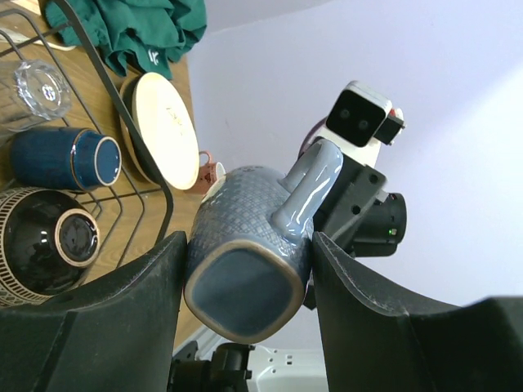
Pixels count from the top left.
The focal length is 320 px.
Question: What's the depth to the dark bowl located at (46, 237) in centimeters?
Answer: 26.4

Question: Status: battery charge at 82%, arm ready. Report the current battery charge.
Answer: 82%

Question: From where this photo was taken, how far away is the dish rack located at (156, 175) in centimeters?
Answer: 39.5

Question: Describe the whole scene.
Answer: A gripper with dark fingers holds a grey-blue mug with its base facing the camera. To the left, a dark wire rack holds a clear glass, a dark blue cup and a black patterned vessel, with a cream plate, a reddish mug and a green cloth nearby. Black and white robot arm parts stand on the right in front of a pale, plain background.

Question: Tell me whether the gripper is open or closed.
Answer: The gripper is closed around a mug.

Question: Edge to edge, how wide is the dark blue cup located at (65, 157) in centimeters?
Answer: 5.9

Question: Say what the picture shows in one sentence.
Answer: A robot gripper holds a grey-blue mug beside a wire rack of dishes on a wooden surface.

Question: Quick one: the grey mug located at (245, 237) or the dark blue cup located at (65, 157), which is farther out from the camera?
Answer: dark blue cup

